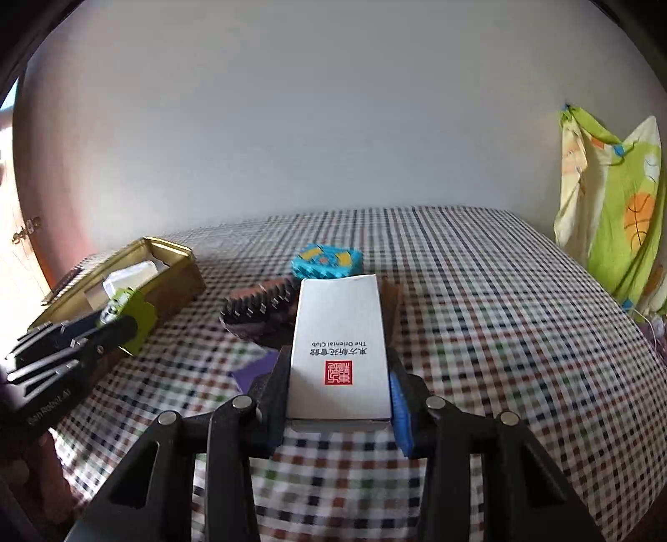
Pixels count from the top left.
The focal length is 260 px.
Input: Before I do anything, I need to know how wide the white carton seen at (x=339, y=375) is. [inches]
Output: The white carton seen at (x=339, y=375) is approximately 1.5 inches in width.
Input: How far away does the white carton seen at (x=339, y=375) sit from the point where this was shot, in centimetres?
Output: The camera sees the white carton seen at (x=339, y=375) at a depth of 9.6 centimetres.
